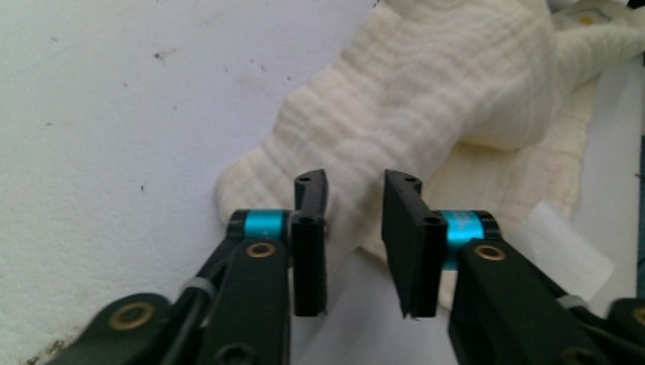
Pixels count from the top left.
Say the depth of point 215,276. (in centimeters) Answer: 6.8 centimeters
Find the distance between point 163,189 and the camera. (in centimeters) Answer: 14.1 centimeters
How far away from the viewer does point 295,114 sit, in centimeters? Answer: 16.3 centimeters
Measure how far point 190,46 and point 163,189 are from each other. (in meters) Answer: 0.100 meters
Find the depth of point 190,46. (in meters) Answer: 0.195 meters
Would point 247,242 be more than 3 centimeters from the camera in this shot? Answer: yes
